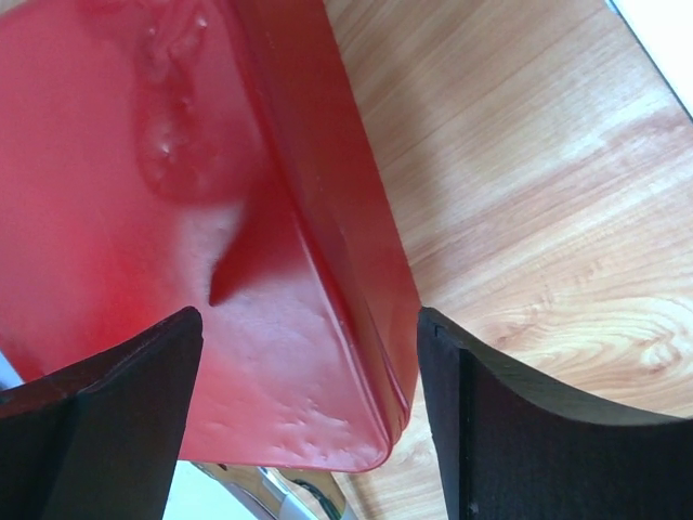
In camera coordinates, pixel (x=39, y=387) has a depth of 8.2 centimeters.
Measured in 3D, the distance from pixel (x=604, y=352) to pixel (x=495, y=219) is 8.1 centimeters.
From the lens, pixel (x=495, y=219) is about 18.7 centimeters away.
